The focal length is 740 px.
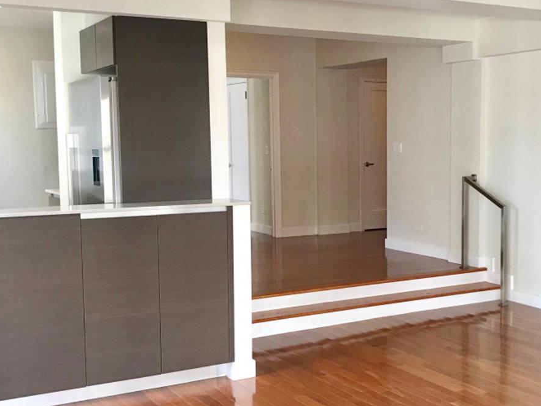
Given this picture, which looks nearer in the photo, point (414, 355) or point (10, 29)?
point (414, 355)

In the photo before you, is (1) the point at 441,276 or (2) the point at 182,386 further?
(1) the point at 441,276

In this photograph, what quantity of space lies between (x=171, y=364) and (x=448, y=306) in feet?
9.21

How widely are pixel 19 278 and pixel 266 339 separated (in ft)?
6.68

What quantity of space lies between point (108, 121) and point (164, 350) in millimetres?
1810

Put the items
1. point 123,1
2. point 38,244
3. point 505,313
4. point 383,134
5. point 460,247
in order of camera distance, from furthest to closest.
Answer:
point 383,134 → point 460,247 → point 505,313 → point 123,1 → point 38,244

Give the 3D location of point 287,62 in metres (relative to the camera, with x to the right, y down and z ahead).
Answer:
(0.21, -1.69, 9.08)

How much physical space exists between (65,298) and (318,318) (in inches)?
85.0

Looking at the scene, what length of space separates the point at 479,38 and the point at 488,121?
771 mm

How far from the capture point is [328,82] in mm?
9323

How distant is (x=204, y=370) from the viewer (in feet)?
15.4

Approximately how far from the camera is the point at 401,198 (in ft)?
26.3

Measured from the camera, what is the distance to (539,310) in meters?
6.13

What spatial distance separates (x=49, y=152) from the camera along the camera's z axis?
26.2 feet

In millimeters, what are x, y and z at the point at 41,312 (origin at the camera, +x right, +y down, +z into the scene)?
(-1214, 588, 4124)

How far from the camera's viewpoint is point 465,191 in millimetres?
6819

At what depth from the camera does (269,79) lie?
9.08 metres

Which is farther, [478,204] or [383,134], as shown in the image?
[383,134]

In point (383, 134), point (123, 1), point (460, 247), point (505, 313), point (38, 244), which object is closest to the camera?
point (38, 244)

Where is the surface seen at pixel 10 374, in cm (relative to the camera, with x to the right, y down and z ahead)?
(-136, 91, 407)

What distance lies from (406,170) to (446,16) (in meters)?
1.87

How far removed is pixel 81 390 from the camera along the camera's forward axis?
4324 millimetres

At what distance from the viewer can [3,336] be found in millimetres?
4044
